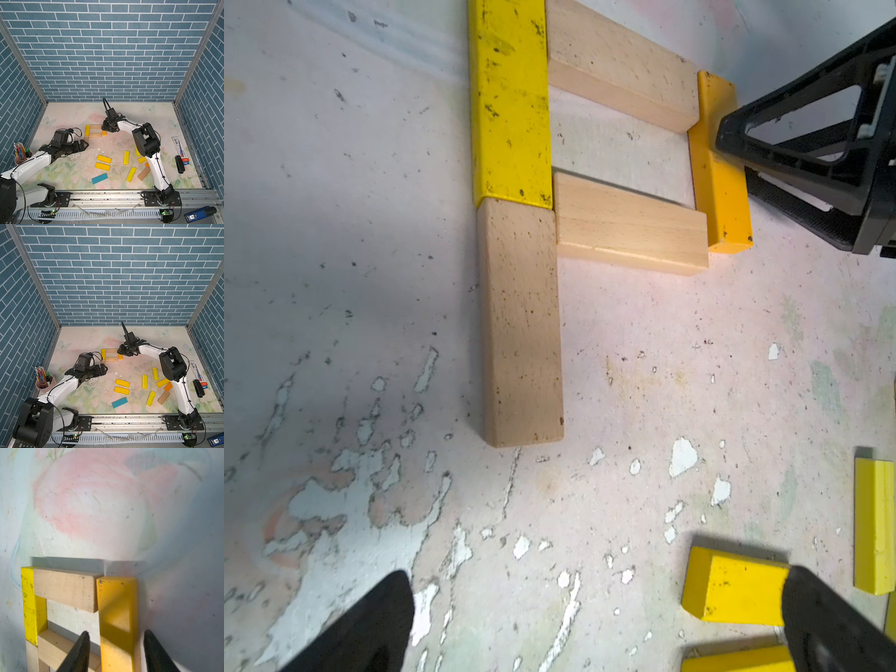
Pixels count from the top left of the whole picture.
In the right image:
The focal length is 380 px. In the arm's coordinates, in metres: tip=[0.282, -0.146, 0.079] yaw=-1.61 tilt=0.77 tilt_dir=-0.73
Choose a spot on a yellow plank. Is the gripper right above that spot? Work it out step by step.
Yellow plank: at (508, 100)
Going straight down, the gripper lands at: (509, 509)
Gap right in the image ~ -0.008 m
Gap up in the image ~ 0.152 m
Image right, in the arm's axes = (cos(yaw), sin(yaw)) = (cos(-1.61), sin(-1.61)) = (-0.039, -0.999)
Image up, in the arm's axes = (-sin(yaw), cos(yaw)) = (0.999, -0.039)
Move = gap right * image right + gap up * image up = -0.008 * (-0.039, -0.999) + 0.152 * (0.999, -0.039) = (0.152, 0.002) m
Target = tip + move = (0.282, -0.146) + (0.152, 0.002) = (0.434, -0.144) m
Length of the move = sqrt(0.152**2 + 0.002**2) = 0.152 m
Lined up (within 0.02 m)? 0.152 >= 0.02, so no
